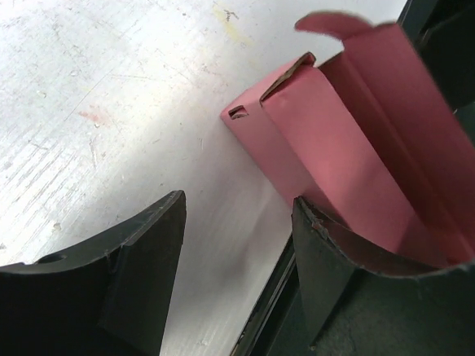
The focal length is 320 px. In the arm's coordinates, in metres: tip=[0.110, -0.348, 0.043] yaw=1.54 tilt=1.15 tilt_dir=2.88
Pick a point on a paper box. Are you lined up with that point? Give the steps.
Paper box: at (372, 169)
Spot straight below the gripper: (217, 205)
Offset right in the picture ~ 0.031 m
Offset up in the picture ~ 0.009 m
Picture right, in the arm's axes = (cos(yaw), sin(yaw)) = (cos(1.54), sin(1.54)) = (0.031, 1.000)
Picture up, in the arm's axes = (-sin(yaw), cos(yaw)) = (-1.000, 0.031)
Move = offset right * picture right + offset up * picture up = 0.031 * (0.031, 1.000) + 0.009 * (-1.000, 0.031) = (-0.008, 0.031) m
Target = tip + move = (0.110, -0.348) + (-0.008, 0.031) = (0.102, -0.317) m
Distance to move = sqrt((-0.008)**2 + 0.031**2) = 0.032 m
Lined up (within 0.02 m)? 0.032 >= 0.02, so no
